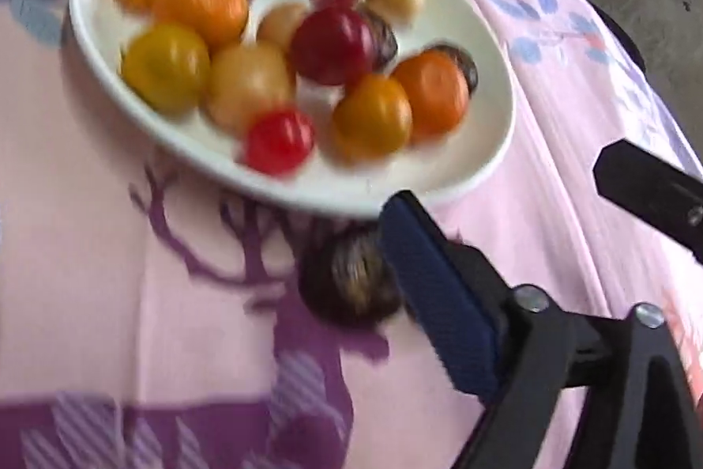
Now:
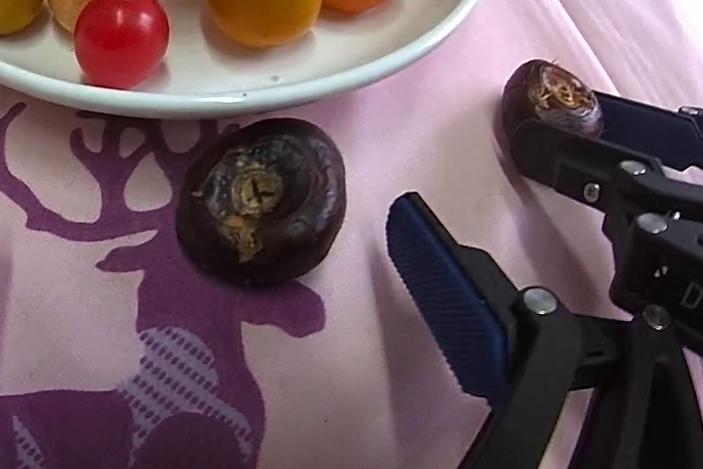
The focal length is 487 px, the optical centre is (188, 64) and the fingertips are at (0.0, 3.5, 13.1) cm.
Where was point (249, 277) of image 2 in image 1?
[347, 321]
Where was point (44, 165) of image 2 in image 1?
[198, 227]
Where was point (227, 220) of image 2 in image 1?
[350, 287]
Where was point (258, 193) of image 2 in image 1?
[367, 270]
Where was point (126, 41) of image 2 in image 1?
[291, 149]
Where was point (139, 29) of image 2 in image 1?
[301, 142]
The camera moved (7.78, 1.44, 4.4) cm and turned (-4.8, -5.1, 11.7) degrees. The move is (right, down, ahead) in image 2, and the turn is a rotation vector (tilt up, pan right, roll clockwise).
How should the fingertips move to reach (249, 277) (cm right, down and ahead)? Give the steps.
Match in image 1: (347, 321)
Lens distortion: too large to triangulate
Depth by eye ≈ 11.2 cm
Right of the camera ≈ 1.5 cm
Down from the camera ≈ 5.3 cm
Offset = (right, down, depth) - fingertips = (1.5, 5.3, 11.2) - (0.0, 3.5, 13.1) = (1.5, 1.8, -1.9) cm
Between the fingers? maybe
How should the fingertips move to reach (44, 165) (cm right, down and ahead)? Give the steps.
Match in image 1: (198, 227)
Lens distortion: small
With the camera's turn undone = (198, 227) rotated by (4.8, 5.1, -11.7) degrees = (269, 175)
Disparity in x = 269 - 44 = 225 px
Pixels from centre = 269 - 188 = 81 px
Depth = (focal length * move right - pixels from centre * move ahead) / disparity = (487 * 7.78 - 81 * 4.4) / 225 = (3788.86 - 356.4) / 225 = 3432.46 / 225 = 15.3 cm
Right of the camera ≈ -4.7 cm
Down from the camera ≈ 3.3 cm
Offset = (right, down, depth) - fingertips = (-4.7, 3.3, 15.3) - (0.0, 3.5, 13.1) = (-4.7, -0.2, 2.2) cm
Between the fingers? no
